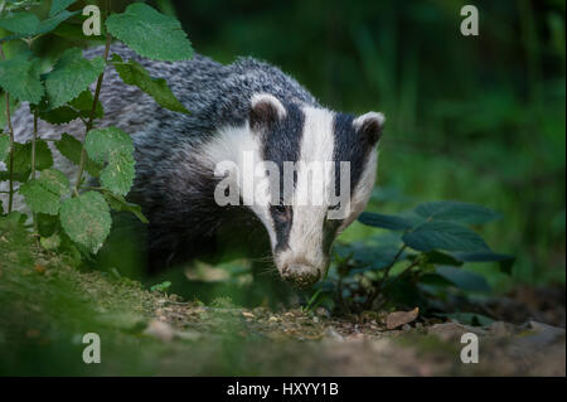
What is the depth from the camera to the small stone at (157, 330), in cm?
207.4
